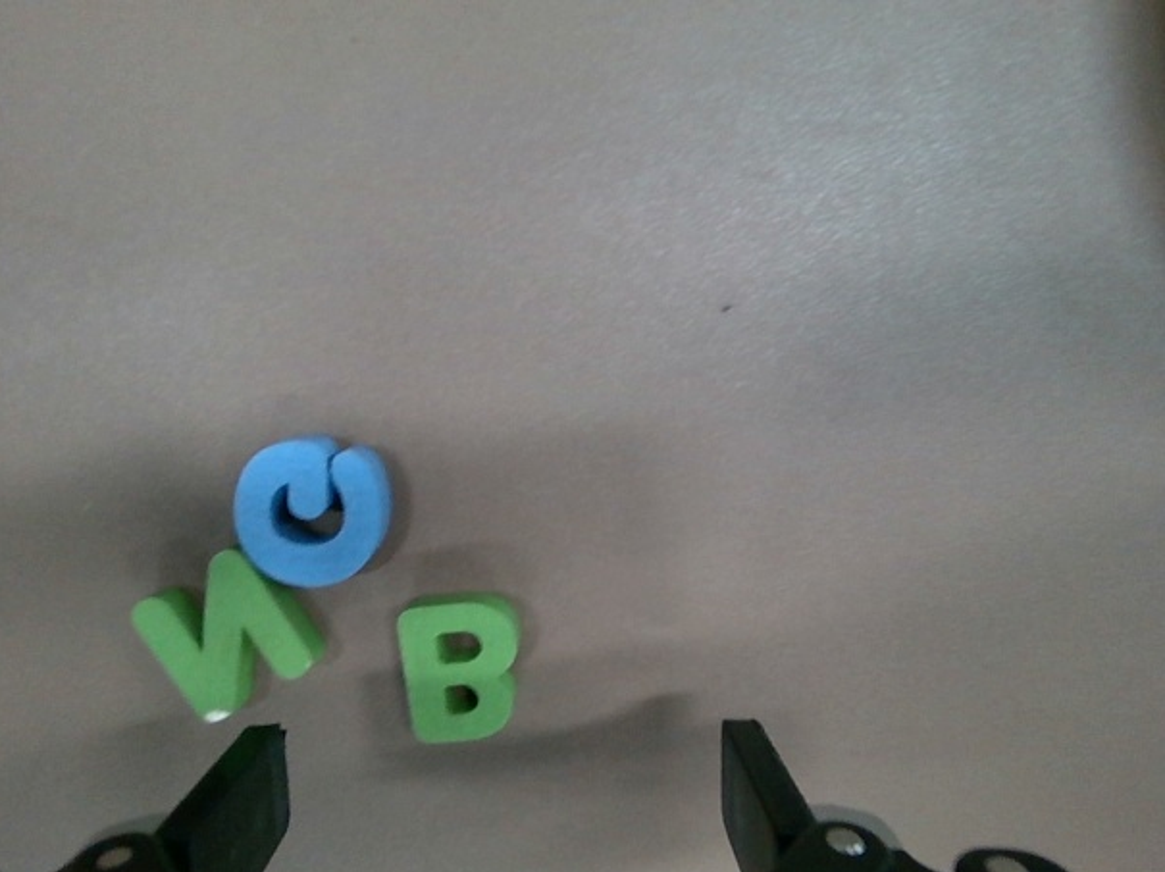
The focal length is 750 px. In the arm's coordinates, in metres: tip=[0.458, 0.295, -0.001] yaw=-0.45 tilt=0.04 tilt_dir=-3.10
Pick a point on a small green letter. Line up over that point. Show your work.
Small green letter: pixel (457, 640)
Going straight down, the gripper lands at: (503, 736)
Gap right in the picture ≈ -0.010 m
Gap up in the picture ≈ 0.019 m
Picture right, in the arm's axes = (cos(yaw), sin(yaw)) = (cos(-0.45), sin(-0.45)) = (0.900, -0.435)
Picture up, in the arm's axes = (-sin(yaw), cos(yaw)) = (0.435, 0.900)
Move = gap right × picture right + gap up × picture up = -0.010 × (0.900, -0.435) + 0.019 × (0.435, 0.900) = (-0.001, 0.021) m
Target = tip + move = (0.458, 0.295) + (-0.001, 0.021) = (0.457, 0.316) m
Length of the move = √((-0.001)² + 0.021²) = 0.021 m
Already lined up (within 0.02 m)? 0.021 ≥ 0.02, so no
